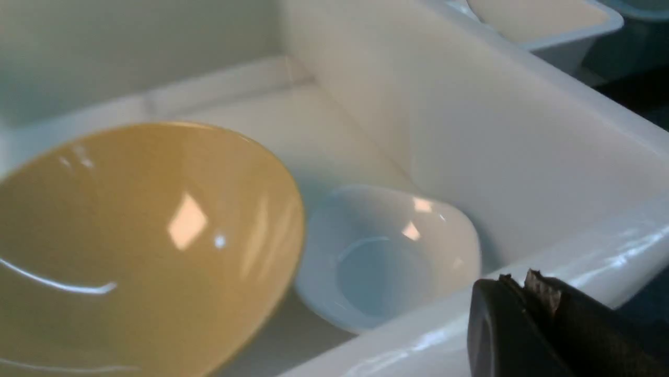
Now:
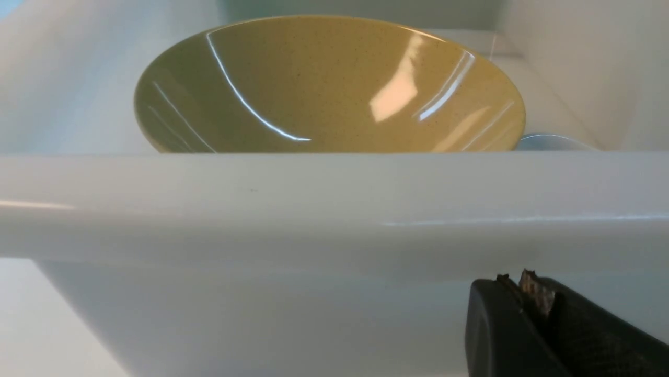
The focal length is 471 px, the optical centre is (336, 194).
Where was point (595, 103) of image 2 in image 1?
[379, 130]
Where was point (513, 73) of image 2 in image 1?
[311, 105]
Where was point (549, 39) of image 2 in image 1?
[330, 69]
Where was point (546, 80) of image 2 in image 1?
[340, 106]
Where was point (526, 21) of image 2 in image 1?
[308, 52]
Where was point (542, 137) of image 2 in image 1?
[337, 190]
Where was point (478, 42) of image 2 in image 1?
[274, 77]
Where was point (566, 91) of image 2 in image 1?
[357, 117]
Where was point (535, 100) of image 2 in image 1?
[335, 130]
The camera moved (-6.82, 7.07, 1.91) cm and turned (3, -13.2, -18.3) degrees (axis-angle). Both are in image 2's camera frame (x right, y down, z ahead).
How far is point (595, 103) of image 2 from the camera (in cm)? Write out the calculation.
Same point in image 1: (379, 130)
Lens distortion: small
Without the rotation = (379, 130) rotated by (-3, 13.2, 18.3) degrees = (506, 187)
Disparity in x = 506 − 595 = -89 px
Pixels from centre = 506 − 336 = 170 px
Depth = (focal length × move right − pixels from centre × move ahead) ÷ disparity = (471 × (-6.82) − 170 × 1.91) ÷ (-89) = (-3212.22 − 324.7) ÷ (-89) = -3536.92 ÷ (-89) = 39.7 cm
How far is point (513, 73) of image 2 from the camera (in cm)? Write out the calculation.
Same point in image 1: (311, 105)
Lens distortion: small
Without the rotation = (311, 105) rotated by (-3, 13.2, 18.3) degrees = (444, 142)
Disparity in x = 444 − 513 = -69 px
Pixels from centre = 444 − 336 = 108 px
Depth = (focal length × move right − pixels from centre × move ahead) ÷ disparity = (471 × (-6.82) − 108 × 1.91) ÷ (-69) = (-3212.22 − 206.28) ÷ (-69) = -3418.5 ÷ (-69) = 49.5 cm
